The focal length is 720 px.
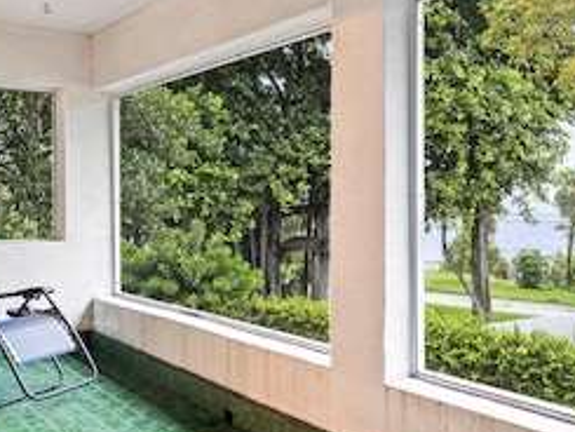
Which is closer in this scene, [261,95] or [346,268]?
[346,268]

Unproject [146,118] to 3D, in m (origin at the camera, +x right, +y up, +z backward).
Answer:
(-1.20, 0.85, -6.36)

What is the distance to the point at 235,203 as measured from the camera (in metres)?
5.00

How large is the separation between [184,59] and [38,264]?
2.37m

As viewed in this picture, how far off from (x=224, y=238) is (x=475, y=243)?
7.65ft

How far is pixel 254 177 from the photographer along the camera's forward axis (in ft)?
15.7

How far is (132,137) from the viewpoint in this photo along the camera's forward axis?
6.57 meters

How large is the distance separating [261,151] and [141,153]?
2.07 metres

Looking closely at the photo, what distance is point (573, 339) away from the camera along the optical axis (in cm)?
271

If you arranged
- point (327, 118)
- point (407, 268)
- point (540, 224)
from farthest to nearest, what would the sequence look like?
point (327, 118) > point (407, 268) > point (540, 224)

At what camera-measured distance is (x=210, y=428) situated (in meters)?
4.32

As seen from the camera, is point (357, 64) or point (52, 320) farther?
point (52, 320)

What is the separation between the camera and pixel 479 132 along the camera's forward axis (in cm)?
317

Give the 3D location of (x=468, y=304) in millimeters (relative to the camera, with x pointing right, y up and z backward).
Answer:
(829, -400, -3193)

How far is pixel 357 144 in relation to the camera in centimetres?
342

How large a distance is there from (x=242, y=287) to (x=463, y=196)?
2.03 metres

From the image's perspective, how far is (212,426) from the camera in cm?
436

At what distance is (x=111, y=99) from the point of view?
21.8 feet

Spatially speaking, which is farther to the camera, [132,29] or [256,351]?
[132,29]

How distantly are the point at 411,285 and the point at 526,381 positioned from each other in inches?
28.2

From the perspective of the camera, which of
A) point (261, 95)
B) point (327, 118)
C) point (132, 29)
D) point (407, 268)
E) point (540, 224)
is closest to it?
point (540, 224)

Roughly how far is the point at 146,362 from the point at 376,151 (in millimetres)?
2991

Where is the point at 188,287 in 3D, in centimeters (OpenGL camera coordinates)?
(-72, -54, -548)
